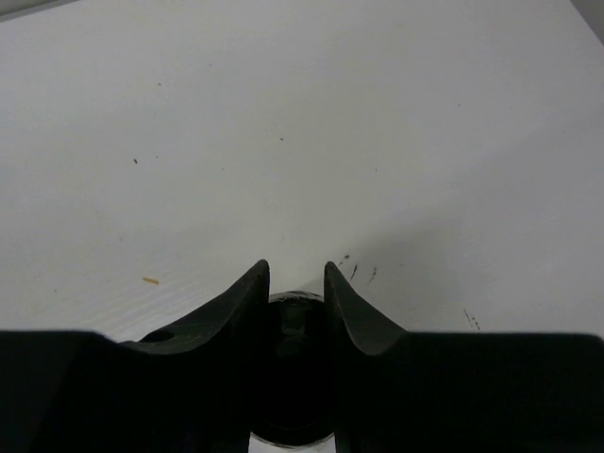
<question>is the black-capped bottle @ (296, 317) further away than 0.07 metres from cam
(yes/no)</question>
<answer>yes</answer>
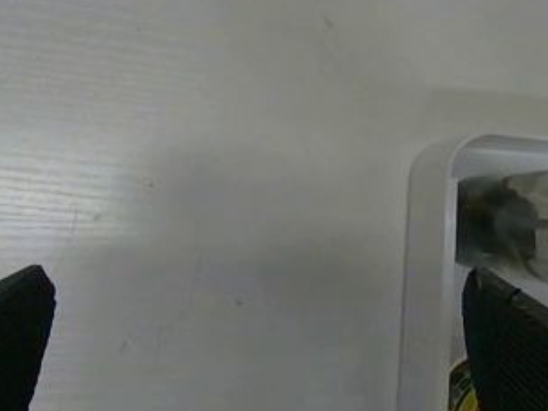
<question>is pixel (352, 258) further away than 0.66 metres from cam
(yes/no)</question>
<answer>no</answer>
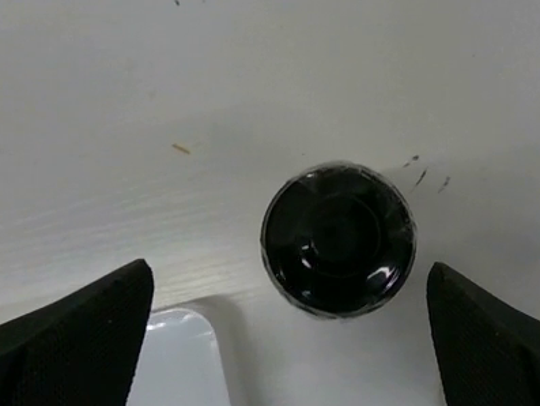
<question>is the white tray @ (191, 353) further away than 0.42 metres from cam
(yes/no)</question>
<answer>no</answer>
